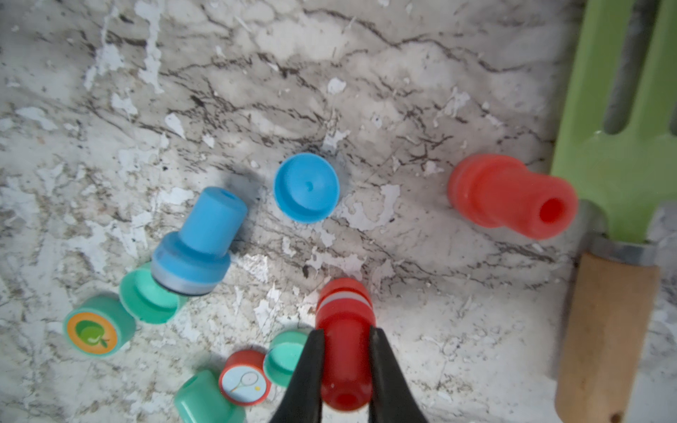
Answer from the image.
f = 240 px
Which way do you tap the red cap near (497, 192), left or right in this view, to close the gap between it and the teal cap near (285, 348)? left
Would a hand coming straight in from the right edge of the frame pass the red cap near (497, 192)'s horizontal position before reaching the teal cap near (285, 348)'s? yes
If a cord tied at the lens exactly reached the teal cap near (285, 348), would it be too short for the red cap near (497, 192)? no
